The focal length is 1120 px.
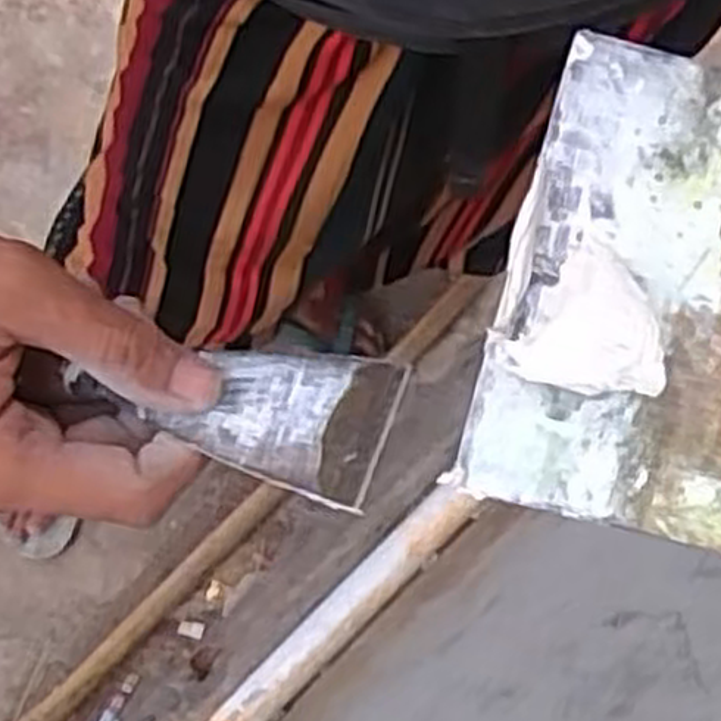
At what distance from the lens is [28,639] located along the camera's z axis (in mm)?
1204

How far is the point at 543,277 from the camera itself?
0.929ft

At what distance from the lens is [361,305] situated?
4.189 ft

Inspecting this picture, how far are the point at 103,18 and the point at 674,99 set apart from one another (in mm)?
1203

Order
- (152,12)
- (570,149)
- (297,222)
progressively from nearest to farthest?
(570,149) < (152,12) < (297,222)

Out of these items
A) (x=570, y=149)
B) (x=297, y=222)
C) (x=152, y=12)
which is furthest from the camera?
(x=297, y=222)

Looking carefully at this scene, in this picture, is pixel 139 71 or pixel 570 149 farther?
pixel 139 71

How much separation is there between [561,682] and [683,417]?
1.129ft

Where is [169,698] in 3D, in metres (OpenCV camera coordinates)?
(-0.198, 0.346, 1.177)

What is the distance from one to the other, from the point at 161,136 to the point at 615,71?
0.44 meters

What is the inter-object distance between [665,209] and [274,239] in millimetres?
460

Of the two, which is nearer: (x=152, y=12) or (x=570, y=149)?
(x=570, y=149)

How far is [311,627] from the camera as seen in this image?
119.0cm

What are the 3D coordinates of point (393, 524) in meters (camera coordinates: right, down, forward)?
(0.034, 0.175, 1.231)

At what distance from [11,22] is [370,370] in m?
1.21

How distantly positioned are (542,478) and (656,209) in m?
0.07

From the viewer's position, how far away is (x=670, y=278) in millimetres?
286

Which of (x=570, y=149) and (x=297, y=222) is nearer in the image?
(x=570, y=149)

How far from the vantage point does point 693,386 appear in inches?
11.52

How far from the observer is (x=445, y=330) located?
130.1 centimetres

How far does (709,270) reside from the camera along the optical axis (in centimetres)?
28.7

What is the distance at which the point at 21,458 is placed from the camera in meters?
0.27

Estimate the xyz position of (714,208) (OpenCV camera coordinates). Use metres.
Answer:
(0.088, -0.039, 0.283)
